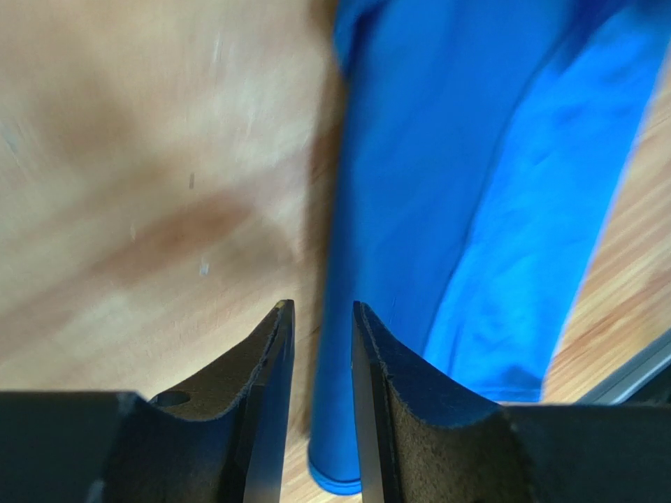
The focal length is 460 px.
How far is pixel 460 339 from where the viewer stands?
235 millimetres

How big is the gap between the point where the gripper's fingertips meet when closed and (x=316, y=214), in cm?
3.8

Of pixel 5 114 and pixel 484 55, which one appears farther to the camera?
pixel 484 55

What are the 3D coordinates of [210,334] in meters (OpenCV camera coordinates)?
(-0.046, 0.031, 0.166)

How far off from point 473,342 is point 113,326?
17.6 cm

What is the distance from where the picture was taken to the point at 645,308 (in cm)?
32.5

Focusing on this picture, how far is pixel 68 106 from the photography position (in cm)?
11.6

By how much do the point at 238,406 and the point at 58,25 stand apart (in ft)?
0.337

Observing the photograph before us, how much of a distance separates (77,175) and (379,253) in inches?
4.21

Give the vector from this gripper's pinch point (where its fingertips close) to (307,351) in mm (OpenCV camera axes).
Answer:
(-8, 22, 43)

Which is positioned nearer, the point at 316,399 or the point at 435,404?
the point at 435,404

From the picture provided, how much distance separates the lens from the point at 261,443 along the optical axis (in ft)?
0.221

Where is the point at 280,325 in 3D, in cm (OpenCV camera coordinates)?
(-1.4, 1.9, 11.8)

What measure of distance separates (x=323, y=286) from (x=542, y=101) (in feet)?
0.387

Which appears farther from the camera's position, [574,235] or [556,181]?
[574,235]

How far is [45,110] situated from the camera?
0.114 m

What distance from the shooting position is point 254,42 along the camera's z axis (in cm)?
13.1

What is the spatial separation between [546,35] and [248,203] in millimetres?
130

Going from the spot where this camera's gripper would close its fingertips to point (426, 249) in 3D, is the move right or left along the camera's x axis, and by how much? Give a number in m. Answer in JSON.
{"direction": "right", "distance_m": 0.043}

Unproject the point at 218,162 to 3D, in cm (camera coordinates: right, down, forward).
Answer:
(-3.7, -2.8, 14.1)

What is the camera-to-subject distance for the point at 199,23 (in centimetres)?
12.2

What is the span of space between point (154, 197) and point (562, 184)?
184mm

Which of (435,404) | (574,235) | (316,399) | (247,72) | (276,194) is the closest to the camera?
(435,404)

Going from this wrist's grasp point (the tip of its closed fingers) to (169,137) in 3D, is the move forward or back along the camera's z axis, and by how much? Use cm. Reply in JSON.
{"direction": "back", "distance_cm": 1.8}

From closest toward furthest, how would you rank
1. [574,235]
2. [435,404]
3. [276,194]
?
1. [435,404]
2. [276,194]
3. [574,235]

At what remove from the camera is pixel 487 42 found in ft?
0.539

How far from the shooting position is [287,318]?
12.7 cm
